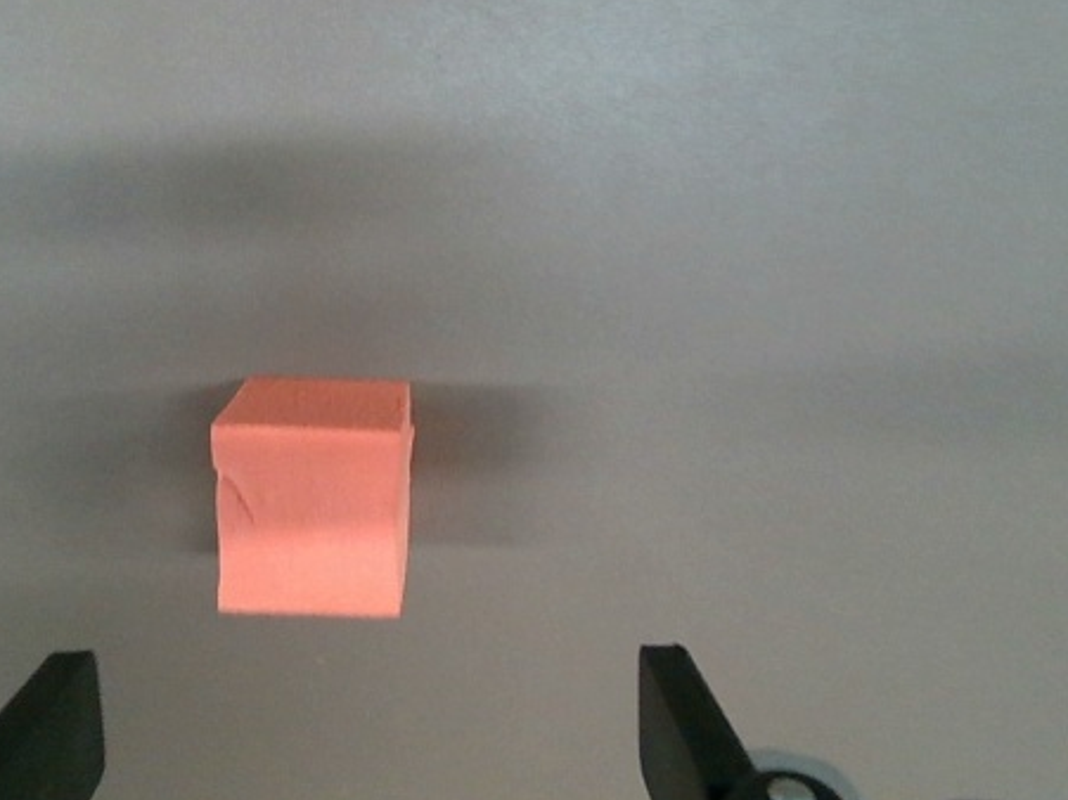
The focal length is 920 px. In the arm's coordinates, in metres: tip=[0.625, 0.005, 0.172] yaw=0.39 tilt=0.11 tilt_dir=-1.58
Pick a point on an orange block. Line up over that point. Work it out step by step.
Orange block: at (313, 453)
Spot straight below the gripper: (414, 414)
Error right in the picture ≈ -0.032 m
Error up in the picture ≈ -0.006 m
Picture right, in the arm's axes = (cos(yaw), sin(yaw)) = (cos(0.39), sin(0.39)) = (0.925, 0.380)
Picture up, in the arm's axes = (-sin(yaw), cos(yaw)) = (-0.380, 0.925)
Move = error right × picture right + error up × picture up = -0.032 × (0.925, 0.380) + (-0.006) × (-0.380, 0.925) = (-0.027, -0.018) m
New position = tip + move = (0.625, 0.005) + (-0.027, -0.018) = (0.598, -0.013) m
Distance to move = √((-0.027)² + (-0.018)²) = 0.032 m
Lined up before moving (within 0.02 m)? 0.032 ≥ 0.02, so no
